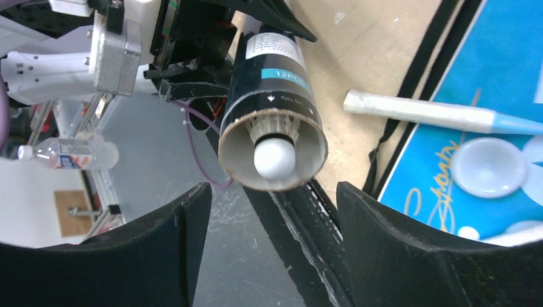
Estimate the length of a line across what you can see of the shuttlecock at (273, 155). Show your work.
Actual size ≈ 3.7 cm
Edges: (273, 114), (273, 180)
Apparent size = 180 - 114 = 66 px
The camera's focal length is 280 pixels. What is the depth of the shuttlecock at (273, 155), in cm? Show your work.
Depth = focal length × actual size / apparent size = 280 × 3.7 / 66 = 15.7 cm
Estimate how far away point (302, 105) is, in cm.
16.2
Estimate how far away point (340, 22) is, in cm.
40.7
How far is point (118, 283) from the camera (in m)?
0.062
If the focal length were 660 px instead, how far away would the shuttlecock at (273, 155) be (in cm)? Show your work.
Depth = focal length × actual size / apparent size = 660 × 3.7 / 66 = 37.0 cm
